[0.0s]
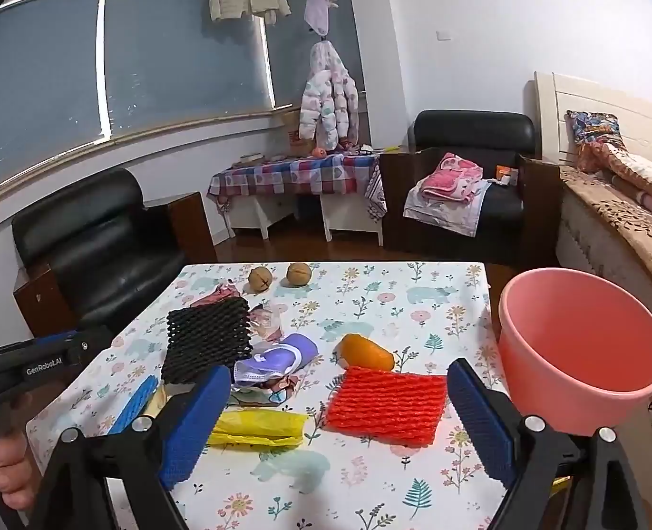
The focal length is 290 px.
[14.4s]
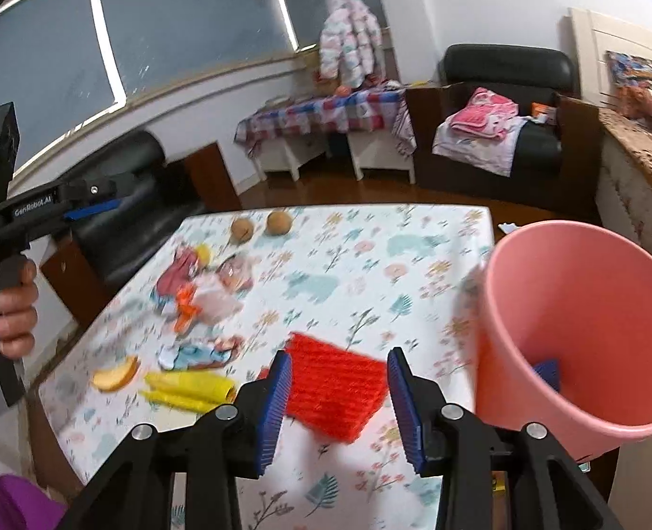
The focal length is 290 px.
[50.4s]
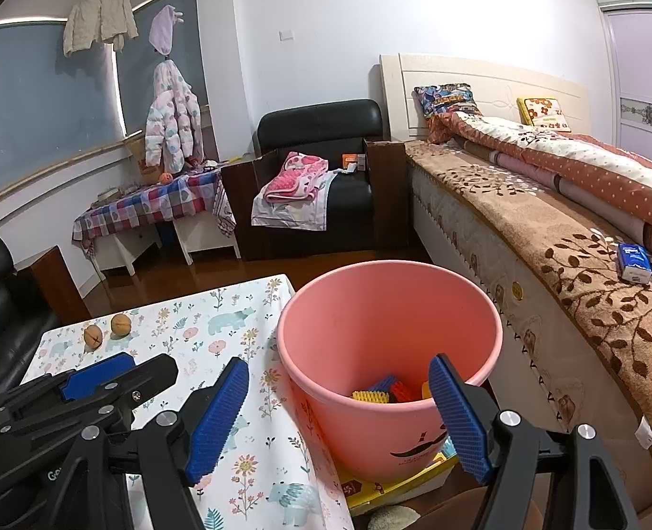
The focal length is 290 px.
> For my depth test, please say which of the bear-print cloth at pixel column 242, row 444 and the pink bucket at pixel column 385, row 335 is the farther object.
the pink bucket
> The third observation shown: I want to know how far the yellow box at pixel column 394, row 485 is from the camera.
around 304 millimeters
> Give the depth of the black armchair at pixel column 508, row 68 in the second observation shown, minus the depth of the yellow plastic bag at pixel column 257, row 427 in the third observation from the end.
903 millimeters
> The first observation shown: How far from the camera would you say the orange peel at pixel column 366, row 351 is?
around 255 millimeters
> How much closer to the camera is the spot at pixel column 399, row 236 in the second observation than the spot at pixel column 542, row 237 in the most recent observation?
87 millimeters
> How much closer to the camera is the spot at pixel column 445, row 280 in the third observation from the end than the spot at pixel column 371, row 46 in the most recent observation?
1181 millimeters
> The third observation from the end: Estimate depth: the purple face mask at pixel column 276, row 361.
around 226 millimeters
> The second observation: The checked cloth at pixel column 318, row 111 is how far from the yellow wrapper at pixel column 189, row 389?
around 1628 millimeters
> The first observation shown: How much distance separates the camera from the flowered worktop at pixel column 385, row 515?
around 132 millimeters
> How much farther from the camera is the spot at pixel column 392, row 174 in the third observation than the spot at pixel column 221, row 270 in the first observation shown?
796 millimeters
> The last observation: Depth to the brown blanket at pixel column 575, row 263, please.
around 324 millimeters
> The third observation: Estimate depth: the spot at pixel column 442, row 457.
around 325 millimeters
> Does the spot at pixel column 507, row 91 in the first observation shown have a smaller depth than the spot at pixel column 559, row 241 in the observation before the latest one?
no
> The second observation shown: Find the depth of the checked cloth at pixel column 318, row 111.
around 1505 millimeters
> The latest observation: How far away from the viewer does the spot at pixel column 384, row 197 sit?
around 1332 millimeters
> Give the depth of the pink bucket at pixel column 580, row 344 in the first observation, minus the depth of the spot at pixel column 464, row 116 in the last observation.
-919 millimeters
